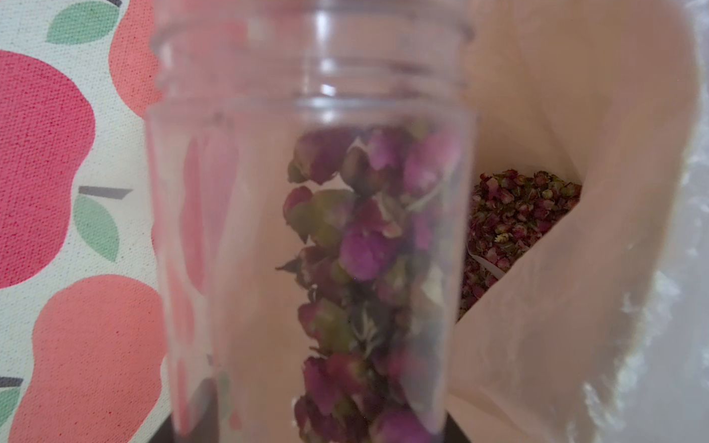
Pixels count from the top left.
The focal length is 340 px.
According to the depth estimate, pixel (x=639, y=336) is 0.092 meters from the camera.
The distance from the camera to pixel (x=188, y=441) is 0.072 meters.
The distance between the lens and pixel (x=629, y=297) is 0.095 meters.
